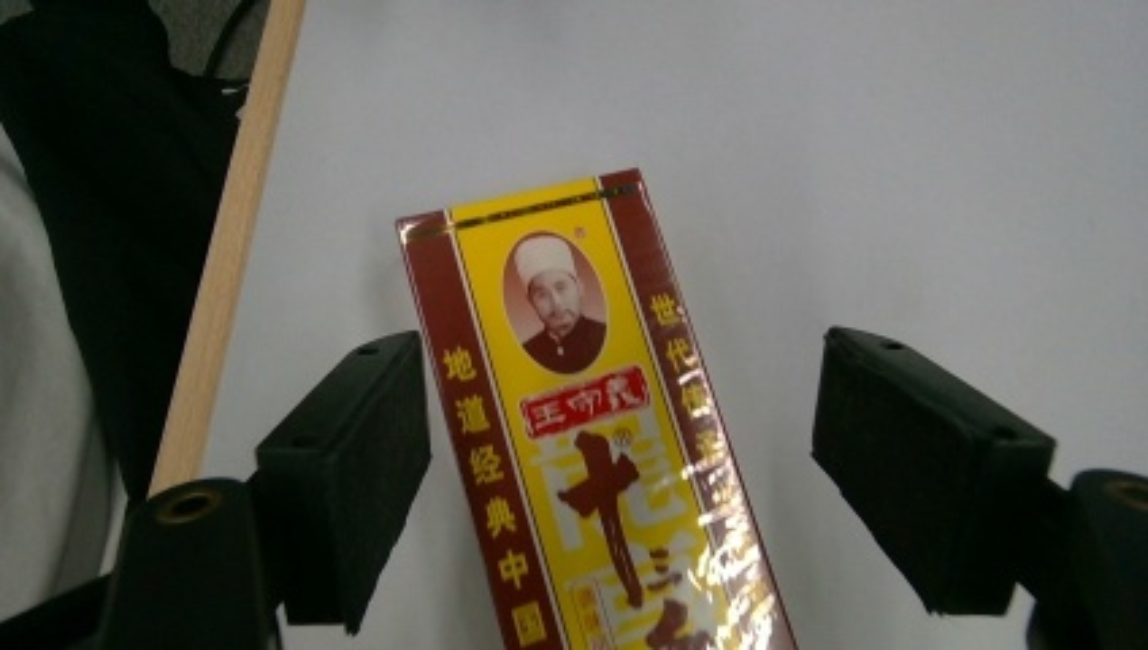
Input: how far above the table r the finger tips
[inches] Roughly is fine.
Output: 2 in.
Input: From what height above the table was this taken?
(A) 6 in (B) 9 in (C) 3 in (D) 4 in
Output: A
